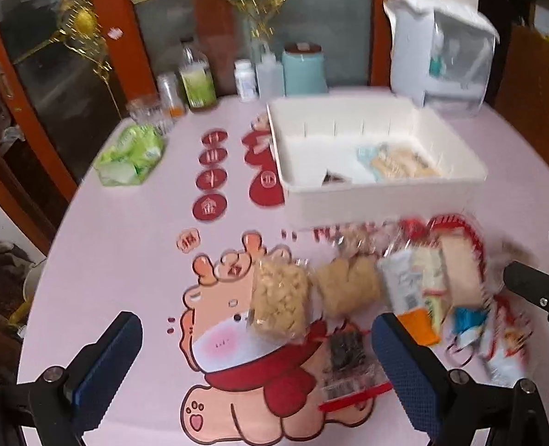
* **range the pale bread pack seen at x=398, y=163 to the teal canister seen at x=304, y=71:** 0.319 m.
* **range the red strip seen at x=357, y=397 to the white bin seen at x=374, y=188:** 0.239 m.
* **range the green tissue pack seen at x=130, y=153 to the white dispenser box seen at x=439, y=52:** 0.720 m.
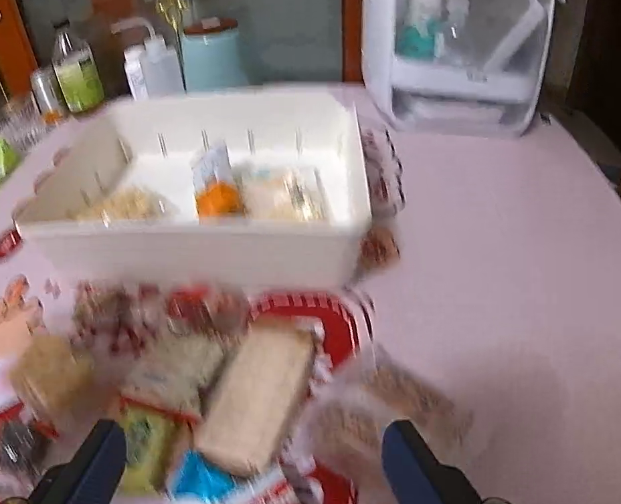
* **range the tray seen at x=199, y=250 to the spot at x=370, y=109:** 0.416 m.
* **range the pale wafer pack seen at x=262, y=397 to the spot at x=435, y=76:** 0.448 m.
* **range the spot at x=554, y=479 to the spot at x=366, y=73:** 0.582 m.
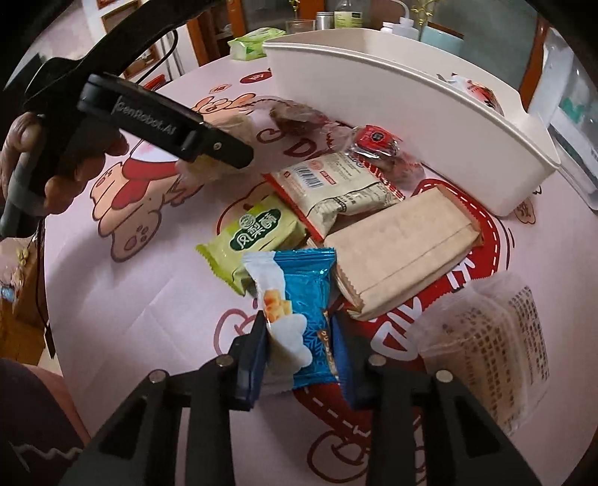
* **range the long beige paper-wrapped bar seen at x=404, y=247 to the pale green wrapped pastry seen at x=258, y=232:** 0.091 m.
* **range the spot at x=312, y=264 to the spot at x=416, y=234:** 0.073 m.
* **range the white barcode-labelled packet seen at x=336, y=187 to the shiny blue foil snack packet seen at x=299, y=310:** 0.088 m.
